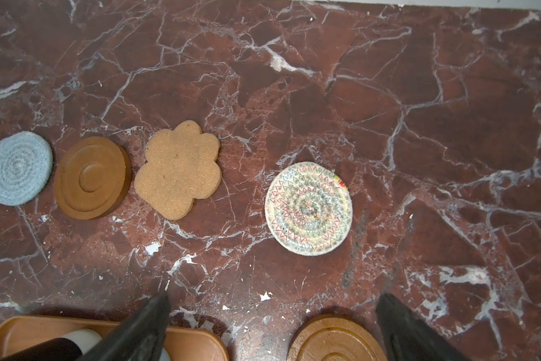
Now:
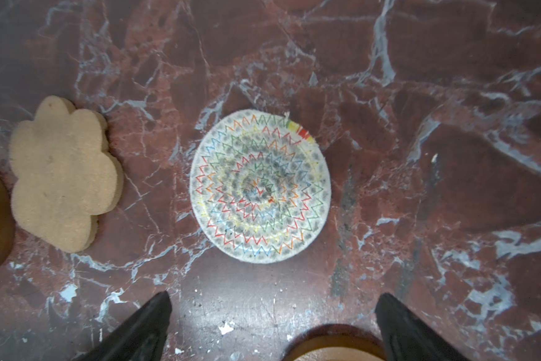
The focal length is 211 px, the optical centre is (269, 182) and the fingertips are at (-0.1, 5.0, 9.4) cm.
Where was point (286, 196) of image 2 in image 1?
[325, 216]
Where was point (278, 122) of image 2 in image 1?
[328, 174]
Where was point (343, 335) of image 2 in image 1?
[344, 316]
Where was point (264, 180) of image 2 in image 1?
[313, 203]
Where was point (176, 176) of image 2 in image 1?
[256, 188]
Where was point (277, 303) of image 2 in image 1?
[304, 285]
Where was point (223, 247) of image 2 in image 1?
[279, 239]
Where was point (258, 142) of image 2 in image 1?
[315, 182]
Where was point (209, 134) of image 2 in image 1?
[286, 169]
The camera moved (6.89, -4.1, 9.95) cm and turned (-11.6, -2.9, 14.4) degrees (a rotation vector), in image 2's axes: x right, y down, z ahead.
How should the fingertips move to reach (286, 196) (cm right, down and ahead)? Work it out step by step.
Same point in image 1: (325, 216)
Lens distortion: small
Corrected for the turn = (325, 216) rotated by (11.6, 2.9, -14.4) degrees = (338, 157)
Parallax in x = 338 − 286 = 52 px
Pixels from centre = 338 − 269 = 69 px
Depth = (focal length × move right − pixels from centre × move ahead) / parallax = (211 × 6.89 − 69 × 9.95) / 52 = (1453.79 − 686.55) / 52 = 767.24 / 52 = 14.8 cm
Right of the camera = (x − centre x) × depth / focal length = (286 − 269) × 14.8 / 211 = 1.2 cm
Down from the camera = (y − centre y) × depth / focal length = (196 − 182) × 14.8 / 211 = 1.0 cm
Offset = (right, down, depth) − fingertips = (1.2, 1.0, 14.8) − (-0.1, 5.0, 9.4) = (1.3, -4.0, 5.4) cm
Would closing now pinch that exact spot? no
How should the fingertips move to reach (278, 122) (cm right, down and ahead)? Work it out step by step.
Same point in image 1: (328, 174)
Lens distortion: small
Corrected for the turn = (328, 174) rotated by (11.6, 2.9, -14.4) degrees = (332, 113)
Parallax in x = 332 − 278 = 54 px
Pixels from centre = 332 − 269 = 63 px
Depth = (focal length × move right − pixels from centre × move ahead) / parallax = (211 × 6.89 − 63 × 9.95) / 54 = (1453.79 − 626.85) / 54 = 826.94 / 54 = 15.3 cm
Right of the camera ≈ 0.6 cm
Down from the camera ≈ -4.0 cm
Offset = (right, down, depth) − fingertips = (0.6, -4.0, 15.3) − (-0.1, 5.0, 9.4) = (0.7, -9.0, 5.9) cm
Would closing now pinch that exact spot? no
